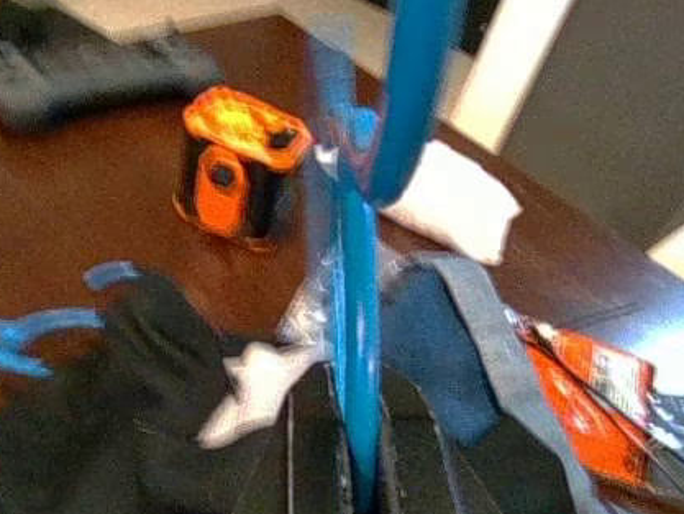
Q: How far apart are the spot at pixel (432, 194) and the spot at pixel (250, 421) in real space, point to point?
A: I'd say 34.8 cm.
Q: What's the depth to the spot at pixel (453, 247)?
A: That's 55.2 cm.
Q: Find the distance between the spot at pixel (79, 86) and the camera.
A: Looks like 55.0 cm.
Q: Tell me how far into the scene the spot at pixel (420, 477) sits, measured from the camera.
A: 7.7 cm, roughly.
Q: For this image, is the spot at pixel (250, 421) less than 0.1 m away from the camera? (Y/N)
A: N
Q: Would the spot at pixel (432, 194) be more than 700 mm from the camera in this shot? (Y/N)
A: N
